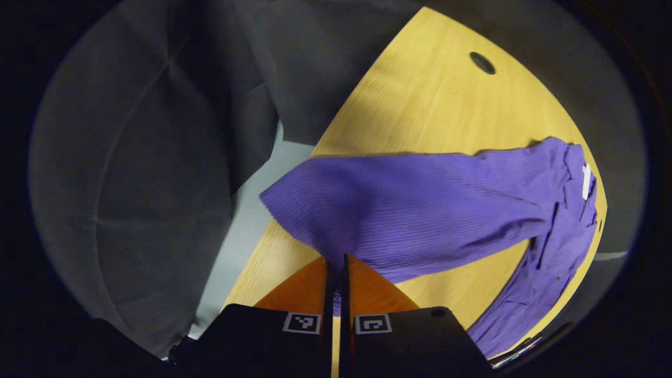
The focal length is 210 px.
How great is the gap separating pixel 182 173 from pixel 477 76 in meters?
0.600

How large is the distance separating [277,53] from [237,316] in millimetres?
597

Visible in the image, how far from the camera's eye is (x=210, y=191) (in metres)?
0.514

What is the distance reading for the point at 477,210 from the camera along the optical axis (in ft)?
0.593

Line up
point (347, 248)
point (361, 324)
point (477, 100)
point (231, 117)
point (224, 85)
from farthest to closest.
point (231, 117)
point (224, 85)
point (477, 100)
point (347, 248)
point (361, 324)

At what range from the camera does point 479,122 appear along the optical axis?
0.193 m

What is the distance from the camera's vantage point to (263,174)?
80.5cm

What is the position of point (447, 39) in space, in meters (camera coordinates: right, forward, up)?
(0.182, 0.207, 0.269)

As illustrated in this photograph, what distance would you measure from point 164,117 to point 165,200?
20.2 centimetres

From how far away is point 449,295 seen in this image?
0.552ft

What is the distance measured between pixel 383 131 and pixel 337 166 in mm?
61

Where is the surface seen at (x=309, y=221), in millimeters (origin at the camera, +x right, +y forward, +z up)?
(-20, 157, -29)

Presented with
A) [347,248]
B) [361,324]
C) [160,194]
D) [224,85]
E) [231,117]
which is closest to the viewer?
[361,324]

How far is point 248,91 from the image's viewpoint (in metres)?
0.524

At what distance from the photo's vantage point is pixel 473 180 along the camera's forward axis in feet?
0.597

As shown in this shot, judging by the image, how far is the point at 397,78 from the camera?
0.638ft

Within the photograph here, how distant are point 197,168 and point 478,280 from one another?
1.960 ft

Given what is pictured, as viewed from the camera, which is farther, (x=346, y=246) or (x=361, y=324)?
(x=346, y=246)

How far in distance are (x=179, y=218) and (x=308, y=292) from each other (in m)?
0.481

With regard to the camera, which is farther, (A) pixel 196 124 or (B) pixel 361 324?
(A) pixel 196 124

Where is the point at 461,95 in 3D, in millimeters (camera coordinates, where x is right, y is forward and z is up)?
(158, 196, 130)

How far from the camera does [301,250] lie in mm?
163

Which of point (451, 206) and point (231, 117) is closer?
point (451, 206)
